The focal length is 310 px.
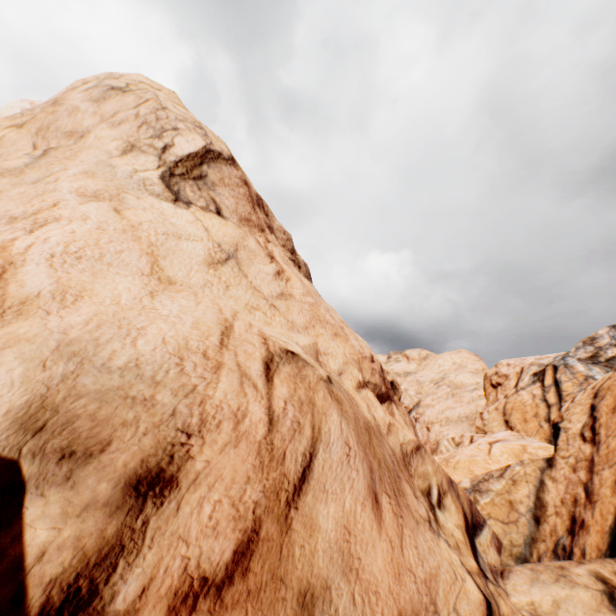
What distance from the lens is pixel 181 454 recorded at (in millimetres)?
2934

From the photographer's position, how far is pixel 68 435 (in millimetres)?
2596

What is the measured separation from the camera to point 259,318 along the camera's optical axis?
5688 millimetres

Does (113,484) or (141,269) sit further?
(141,269)

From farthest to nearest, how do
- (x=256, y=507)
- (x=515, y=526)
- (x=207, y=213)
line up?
(x=515, y=526), (x=207, y=213), (x=256, y=507)

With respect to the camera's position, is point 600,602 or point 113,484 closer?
point 113,484

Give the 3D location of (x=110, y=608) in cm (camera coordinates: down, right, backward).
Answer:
(208, -137, -213)

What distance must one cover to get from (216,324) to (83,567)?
8.50 ft

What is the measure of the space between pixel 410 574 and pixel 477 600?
1704mm

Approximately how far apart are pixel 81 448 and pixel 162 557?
1.10 meters

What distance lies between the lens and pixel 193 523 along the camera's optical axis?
268 centimetres

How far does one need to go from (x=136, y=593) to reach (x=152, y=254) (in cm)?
424

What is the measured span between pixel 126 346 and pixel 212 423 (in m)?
1.28

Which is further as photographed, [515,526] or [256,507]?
[515,526]

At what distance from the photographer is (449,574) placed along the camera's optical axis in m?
4.34

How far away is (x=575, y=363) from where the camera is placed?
22.2 metres

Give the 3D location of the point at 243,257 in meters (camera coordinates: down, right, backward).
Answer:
(-1.08, -1.37, -6.61)

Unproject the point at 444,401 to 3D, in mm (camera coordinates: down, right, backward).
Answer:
(10550, 15311, -34625)

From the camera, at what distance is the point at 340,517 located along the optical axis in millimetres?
3637

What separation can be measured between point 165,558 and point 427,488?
5.53 metres

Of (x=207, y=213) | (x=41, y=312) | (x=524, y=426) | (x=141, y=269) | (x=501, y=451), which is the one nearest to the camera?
(x=41, y=312)

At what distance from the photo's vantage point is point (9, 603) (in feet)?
6.34

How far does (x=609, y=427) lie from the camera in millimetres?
12516
